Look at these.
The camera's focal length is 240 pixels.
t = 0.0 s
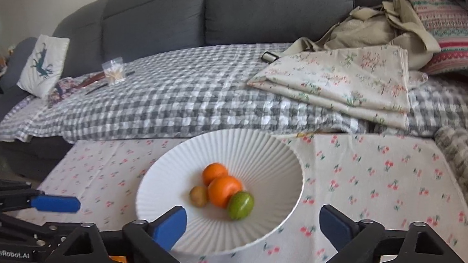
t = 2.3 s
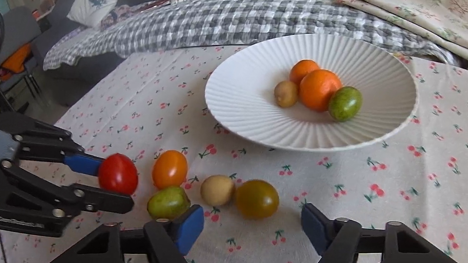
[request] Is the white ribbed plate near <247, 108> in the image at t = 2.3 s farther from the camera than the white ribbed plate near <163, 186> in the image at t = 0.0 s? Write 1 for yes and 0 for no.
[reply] 0
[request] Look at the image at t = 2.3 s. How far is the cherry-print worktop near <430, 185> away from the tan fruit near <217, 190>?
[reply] around 17.4 centimeters
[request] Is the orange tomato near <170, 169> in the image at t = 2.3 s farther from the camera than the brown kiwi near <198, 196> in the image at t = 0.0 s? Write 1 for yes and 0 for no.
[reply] 0
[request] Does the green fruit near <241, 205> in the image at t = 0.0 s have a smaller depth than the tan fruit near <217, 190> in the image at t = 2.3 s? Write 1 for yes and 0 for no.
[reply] 0
